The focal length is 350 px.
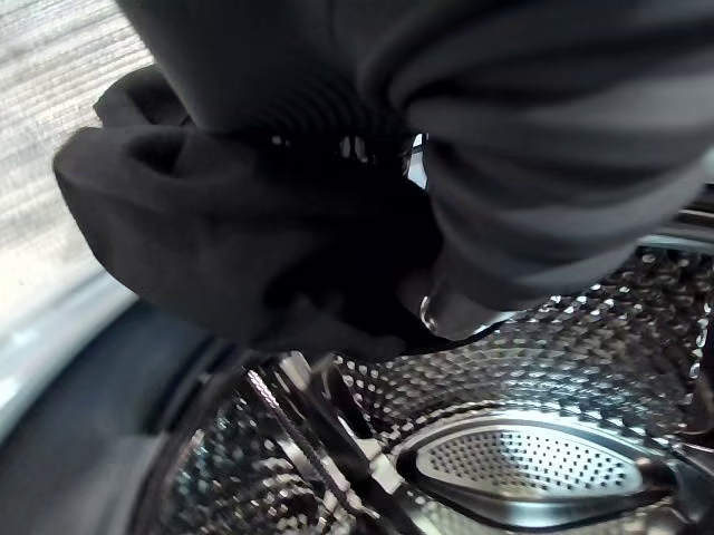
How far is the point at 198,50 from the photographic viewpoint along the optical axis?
6.6 centimetres

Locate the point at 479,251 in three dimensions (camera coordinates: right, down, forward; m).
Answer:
(0.023, -0.007, 0.072)

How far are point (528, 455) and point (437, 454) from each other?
12.5cm

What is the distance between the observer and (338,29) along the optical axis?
60 mm

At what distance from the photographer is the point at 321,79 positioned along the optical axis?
73 mm

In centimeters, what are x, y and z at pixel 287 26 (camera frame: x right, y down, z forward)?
(-1.3, -4.5, 6.0)

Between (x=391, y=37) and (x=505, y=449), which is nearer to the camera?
(x=391, y=37)

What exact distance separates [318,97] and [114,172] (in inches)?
2.20

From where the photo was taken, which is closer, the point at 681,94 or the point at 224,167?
the point at 681,94

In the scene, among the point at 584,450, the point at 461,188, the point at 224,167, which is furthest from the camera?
the point at 584,450

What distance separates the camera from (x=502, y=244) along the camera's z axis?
0.067 m

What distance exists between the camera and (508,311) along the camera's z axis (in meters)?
0.089

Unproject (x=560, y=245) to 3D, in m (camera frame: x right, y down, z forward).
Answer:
(0.035, -0.008, 0.063)

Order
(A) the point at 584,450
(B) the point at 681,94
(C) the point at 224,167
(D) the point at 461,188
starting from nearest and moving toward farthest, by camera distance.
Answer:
(B) the point at 681,94
(D) the point at 461,188
(C) the point at 224,167
(A) the point at 584,450

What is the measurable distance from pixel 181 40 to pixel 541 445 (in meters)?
0.549

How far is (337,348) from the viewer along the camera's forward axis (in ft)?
0.360

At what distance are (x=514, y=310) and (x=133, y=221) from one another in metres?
0.103

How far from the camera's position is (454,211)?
0.070 m

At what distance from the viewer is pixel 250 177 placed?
9.1 cm

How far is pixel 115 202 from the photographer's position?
90 mm

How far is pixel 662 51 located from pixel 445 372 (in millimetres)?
475

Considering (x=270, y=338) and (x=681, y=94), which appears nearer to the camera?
(x=681, y=94)

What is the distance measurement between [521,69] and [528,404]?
50.1 cm
